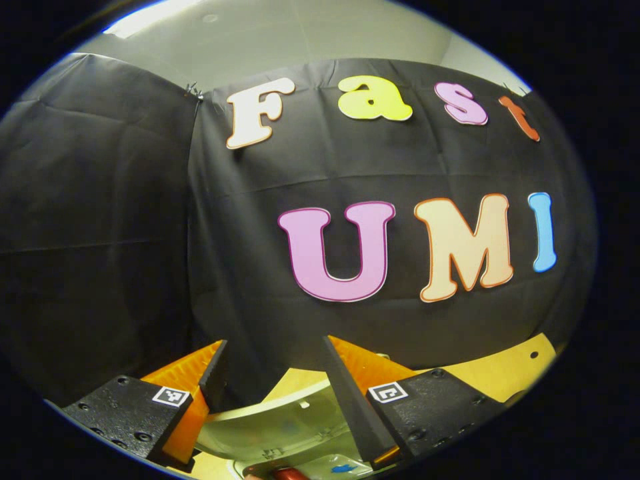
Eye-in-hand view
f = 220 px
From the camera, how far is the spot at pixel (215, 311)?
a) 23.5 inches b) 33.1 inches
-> a) 23.5 inches
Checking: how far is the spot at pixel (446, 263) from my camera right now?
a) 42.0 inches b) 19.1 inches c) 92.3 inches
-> b) 19.1 inches
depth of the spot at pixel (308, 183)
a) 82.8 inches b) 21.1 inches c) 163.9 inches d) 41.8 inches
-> b) 21.1 inches
